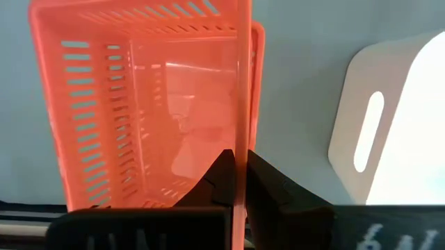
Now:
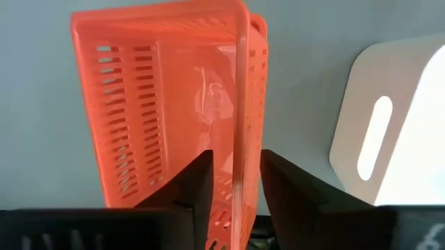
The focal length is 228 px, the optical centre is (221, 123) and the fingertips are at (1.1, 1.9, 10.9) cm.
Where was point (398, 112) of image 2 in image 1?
[389, 107]
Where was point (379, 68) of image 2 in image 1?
[373, 66]
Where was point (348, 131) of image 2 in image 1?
[344, 128]
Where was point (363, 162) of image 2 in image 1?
[359, 157]
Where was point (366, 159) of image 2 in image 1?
[360, 154]
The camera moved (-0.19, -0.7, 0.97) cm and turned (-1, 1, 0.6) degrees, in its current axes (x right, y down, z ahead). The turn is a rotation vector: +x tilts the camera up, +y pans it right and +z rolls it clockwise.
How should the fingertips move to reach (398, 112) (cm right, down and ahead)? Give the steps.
Match in image 1: (389, 107)
Lens distortion: small
Without the rotation = (389, 107) rotated by (1, -1, -0.6) degrees = (383, 102)
Disparity in x = 383 − 398 = -15 px
Pixels from centre = 383 − 221 = 162 px
Depth = (focal length × move right − pixels from centre × move ahead) / disparity = (228 × (-0.19) − 162 × 0.97) / (-15) = (-43.32 − 157.14) / (-15) = -200.46 / (-15) = 13.4 cm
Right of the camera ≈ 10.6 cm
Down from the camera ≈ -0.7 cm
From the fingertips = (right, down, depth) − fingertips = (10.6, -0.7, 13.4) − (1.1, 1.9, 10.9) = (9.5, -2.6, 2.5) cm
Between the fingers? no
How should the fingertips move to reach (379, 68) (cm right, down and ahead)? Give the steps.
Match in image 1: (373, 66)
Lens distortion: small
Without the rotation = (373, 66) rotated by (1, -1, -0.6) degrees = (367, 61)
Disparity in x = 367 − 379 = -12 px
Pixels from centre = 367 − 221 = 146 px
Depth = (focal length × move right − pixels from centre × move ahead) / disparity = (228 × (-0.19) − 146 × 0.97) / (-12) = (-43.32 − 141.62) / (-12) = -184.94 / (-12) = 15.4 cm
Right of the camera ≈ 10.9 cm
Down from the camera ≈ -3.8 cm
From the fingertips = (right, down, depth) − fingertips = (10.9, -3.8, 15.4) − (1.1, 1.9, 10.9) = (9.8, -5.7, 4.5) cm
Between the fingers? no
